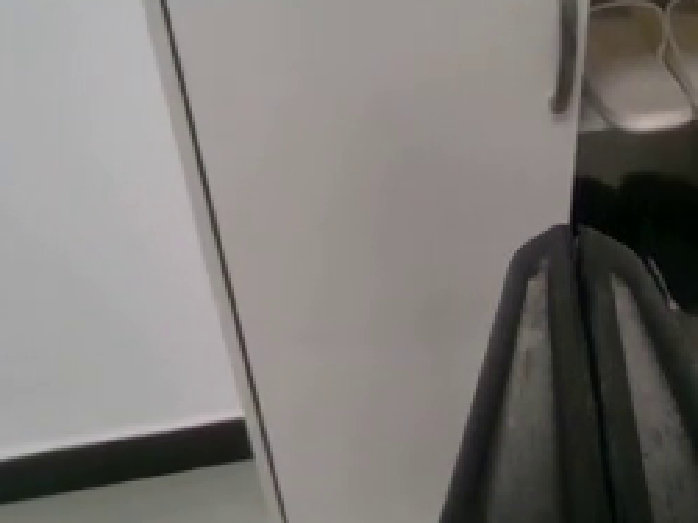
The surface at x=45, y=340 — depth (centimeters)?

97.0

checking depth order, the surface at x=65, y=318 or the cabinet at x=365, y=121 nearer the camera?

cabinet at x=365, y=121

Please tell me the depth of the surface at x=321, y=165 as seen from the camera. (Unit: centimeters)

54.9

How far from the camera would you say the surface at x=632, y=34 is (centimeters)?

69.0

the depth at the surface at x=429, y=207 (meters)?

0.584

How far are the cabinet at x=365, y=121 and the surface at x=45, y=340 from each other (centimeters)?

55.6

